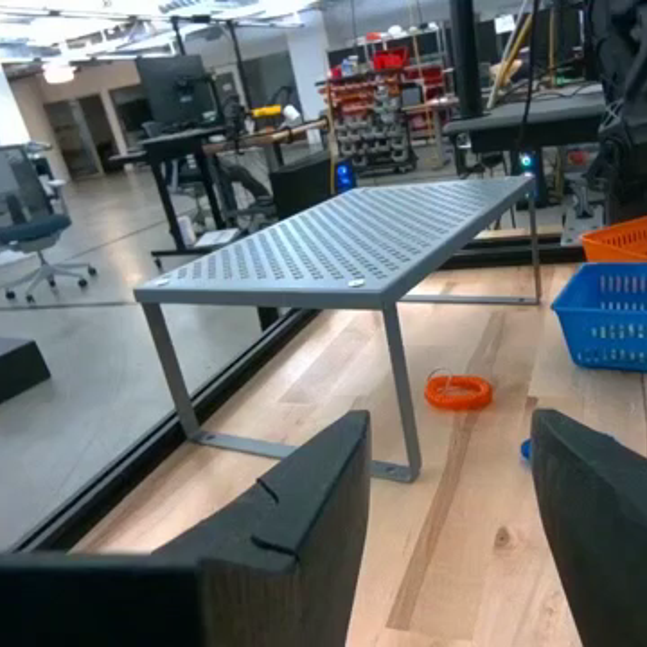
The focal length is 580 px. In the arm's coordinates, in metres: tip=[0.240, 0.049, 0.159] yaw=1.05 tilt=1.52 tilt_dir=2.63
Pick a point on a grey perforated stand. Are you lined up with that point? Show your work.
Grey perforated stand: pixel (342, 259)
Where the gripper would land if lowered vertically: below the image
Error right in the image ≈ -0.062 m
Error up in the image ≈ 0.302 m
Image right, in the arm's axes = (cos(yaw), sin(yaw)) = (cos(1.05), sin(1.05)) = (0.498, 0.867)
Image up, in the arm's axes = (-sin(yaw), cos(yaw)) = (-0.867, 0.498)
Move = error right × image right + error up × image up = -0.062 × (0.498, 0.867) + 0.302 × (-0.867, 0.498) = (-0.293, 0.097) m
Target = tip + move = (0.240, 0.049) + (-0.293, 0.097) = (-0.053, 0.146) m
Length of the move = √((-0.293)² + 0.097²) = 0.309 m
Lined up (within 0.02 m)? 0.309 ≥ 0.02, so no
